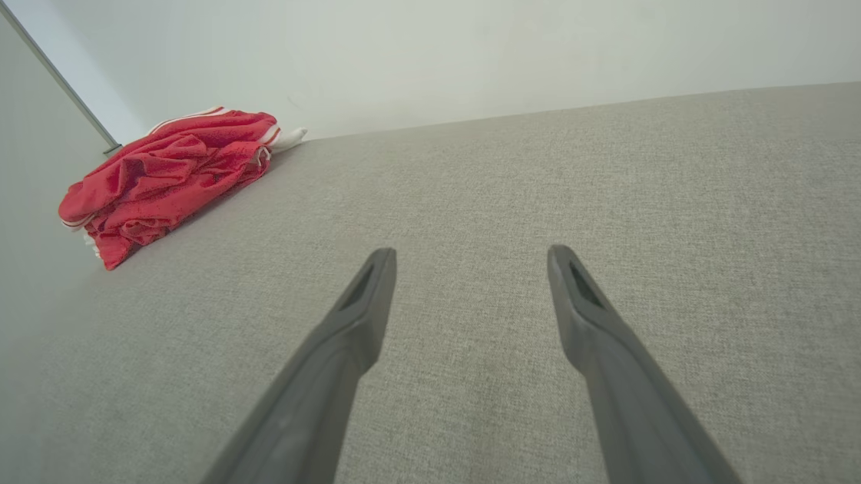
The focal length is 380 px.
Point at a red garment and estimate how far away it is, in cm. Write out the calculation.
Position in the image: (201, 156)
Edges: (85, 228), (268, 114)
Apparent size = √((268 - 85)² + (228 - 114)²) = 216 px
Physical size ≈ 24.8 cm
Distance = focal length × physical size / apparent size = 380 × 24.8 / 216 = 43.6 cm
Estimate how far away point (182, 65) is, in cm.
80.3
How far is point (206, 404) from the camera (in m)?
0.227
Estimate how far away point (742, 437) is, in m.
0.141
